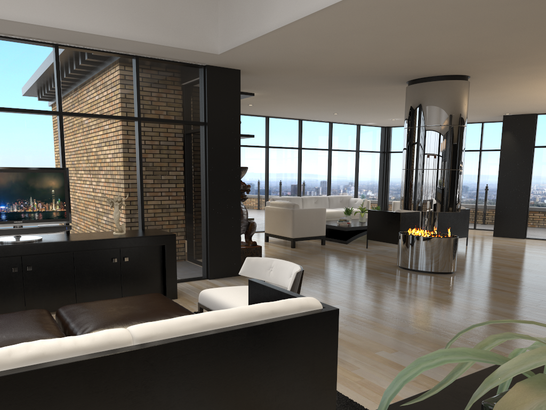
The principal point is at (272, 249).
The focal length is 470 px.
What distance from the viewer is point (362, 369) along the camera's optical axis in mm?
3447

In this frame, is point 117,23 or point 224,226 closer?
point 117,23

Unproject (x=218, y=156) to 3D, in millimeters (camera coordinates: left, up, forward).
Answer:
(710, 1220, 6116)

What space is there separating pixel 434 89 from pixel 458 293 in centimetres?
282

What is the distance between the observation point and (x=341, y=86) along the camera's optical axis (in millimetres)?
7208

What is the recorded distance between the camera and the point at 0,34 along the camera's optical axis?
4.67 meters

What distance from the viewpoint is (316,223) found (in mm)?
9236

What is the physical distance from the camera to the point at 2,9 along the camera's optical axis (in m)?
4.16

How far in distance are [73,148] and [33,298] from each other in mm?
1729

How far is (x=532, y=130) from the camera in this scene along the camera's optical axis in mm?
10228

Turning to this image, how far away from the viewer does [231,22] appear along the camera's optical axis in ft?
16.5

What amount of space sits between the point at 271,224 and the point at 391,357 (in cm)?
608

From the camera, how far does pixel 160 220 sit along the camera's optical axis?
5909 mm

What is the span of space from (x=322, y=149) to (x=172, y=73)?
6878 mm

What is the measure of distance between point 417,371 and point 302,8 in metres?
4.23

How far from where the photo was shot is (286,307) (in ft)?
7.36

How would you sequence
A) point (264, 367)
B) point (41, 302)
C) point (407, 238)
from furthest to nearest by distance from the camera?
point (407, 238), point (41, 302), point (264, 367)

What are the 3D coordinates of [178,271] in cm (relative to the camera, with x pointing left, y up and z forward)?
(123, -28, 614)

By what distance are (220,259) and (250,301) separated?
134 inches

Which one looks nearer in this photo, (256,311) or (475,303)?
(256,311)

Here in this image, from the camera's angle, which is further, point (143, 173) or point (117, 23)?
point (143, 173)

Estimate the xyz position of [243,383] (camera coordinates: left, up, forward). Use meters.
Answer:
(0.13, -0.59, 2.09)

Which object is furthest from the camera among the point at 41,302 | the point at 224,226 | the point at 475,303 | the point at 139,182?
the point at 224,226
